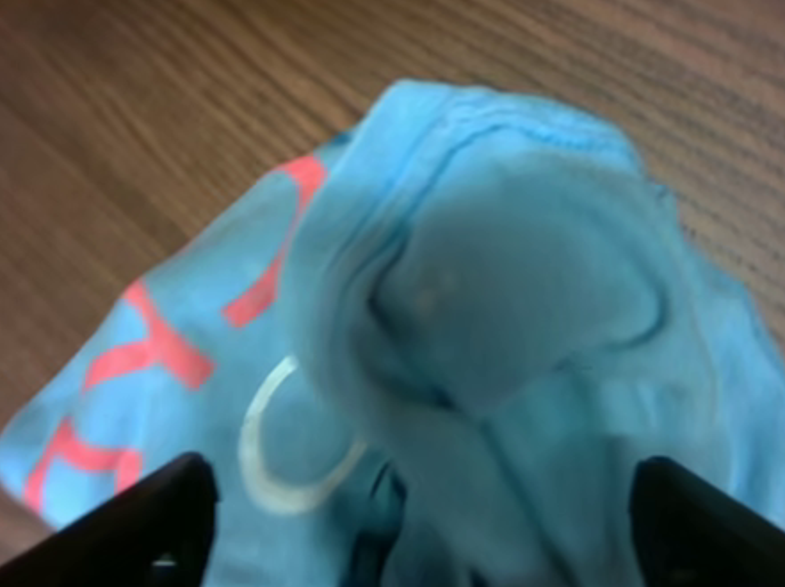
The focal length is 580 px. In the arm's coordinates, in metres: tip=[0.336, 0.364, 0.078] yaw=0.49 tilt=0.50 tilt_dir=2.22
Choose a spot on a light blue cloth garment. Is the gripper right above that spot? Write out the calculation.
Light blue cloth garment: at (504, 333)
Where the gripper would land: (428, 462)
Error right in the picture ≈ 0.015 m
Error up in the picture ≈ 0.025 m
Picture right, in the arm's axes = (cos(yaw), sin(yaw)) = (cos(0.49), sin(0.49)) = (0.882, 0.471)
Picture up, in the arm's axes = (-sin(yaw), cos(yaw)) = (-0.471, 0.882)
Move = error right * picture right + error up * picture up = 0.015 * (0.882, 0.471) + 0.025 * (-0.471, 0.882) = (0.001, 0.029) m
New position = tip + move = (0.336, 0.364) + (0.001, 0.029) = (0.337, 0.393) m
Length of the move = sqrt(0.001^2 + 0.029^2) = 0.029 m
Lined up (within 0.02 m)? 0.029 >= 0.02, so no
